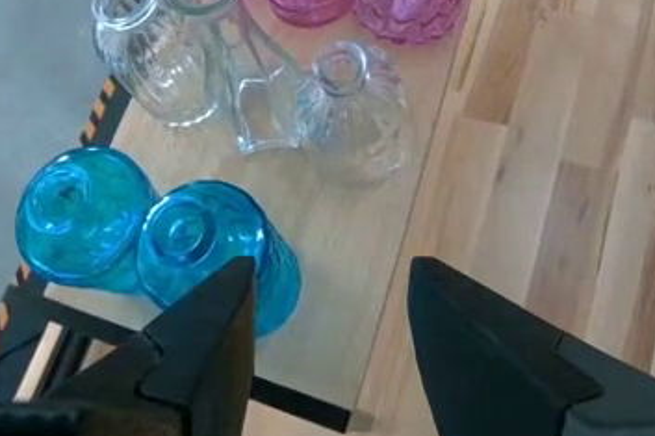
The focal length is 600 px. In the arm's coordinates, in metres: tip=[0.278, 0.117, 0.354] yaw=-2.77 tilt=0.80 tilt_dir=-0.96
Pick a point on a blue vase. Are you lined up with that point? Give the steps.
Blue vase: at (89, 195)
Going straight down, the gripper lands at: (420, 406)
Gap right in the image ≈ -0.133 m
Gap up in the image ≈ 0.080 m
Image right, in the arm's axes = (cos(yaw), sin(yaw)) = (cos(-2.77), sin(-2.77)) = (-0.932, -0.363)
Image up, in the arm's axes = (-sin(yaw), cos(yaw)) = (0.363, -0.932)
Move = gap right · image right + gap up · image up = -0.133 · (-0.932, -0.363) + 0.080 · (0.363, -0.932) = (0.153, -0.026) m
New position = tip + move = (0.278, 0.117) + (0.153, -0.026) = (0.431, 0.091) m
Distance to move = √(0.153² + (-0.026)²) = 0.155 m
Lined up (within 0.02 m)? 0.155 ≥ 0.02, so no
